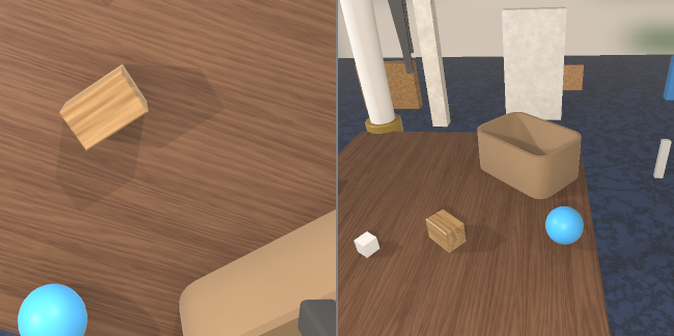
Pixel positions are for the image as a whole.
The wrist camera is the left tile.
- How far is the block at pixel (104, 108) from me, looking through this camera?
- I'd say 329 mm.
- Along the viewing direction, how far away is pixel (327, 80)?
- It's roughly 374 mm from the lens.
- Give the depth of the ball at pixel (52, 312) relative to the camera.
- Roughly 369 mm from the viewpoint.
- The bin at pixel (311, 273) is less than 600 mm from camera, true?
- yes
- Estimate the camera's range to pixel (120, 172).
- It's about 386 mm away.
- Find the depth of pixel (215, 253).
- 415 mm from the camera.
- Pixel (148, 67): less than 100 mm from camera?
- no
